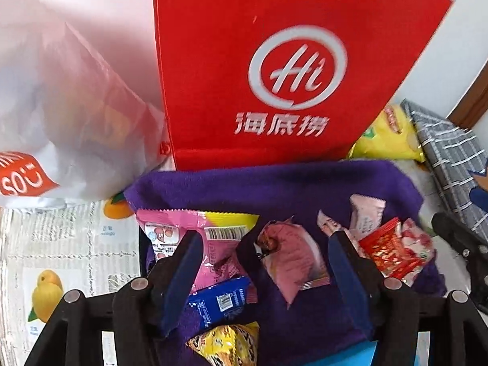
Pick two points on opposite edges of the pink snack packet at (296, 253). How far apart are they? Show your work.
Actual size ≈ 5.3 cm
Edge pixels: (267, 272), (315, 242)
Size in pixels = √((315 − 267)² + (272 − 242)²) = 57 px
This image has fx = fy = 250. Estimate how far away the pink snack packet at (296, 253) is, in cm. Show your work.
Distance from the camera = focal length × actual size / size in pixels = 250 × 5.3 / 57 = 23.2 cm
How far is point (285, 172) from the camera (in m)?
0.283
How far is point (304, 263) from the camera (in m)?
0.210
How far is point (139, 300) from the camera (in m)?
0.064
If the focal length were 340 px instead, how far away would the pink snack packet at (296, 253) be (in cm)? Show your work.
Distance from the camera = focal length × actual size / size in pixels = 340 × 5.3 / 57 = 31.6 cm
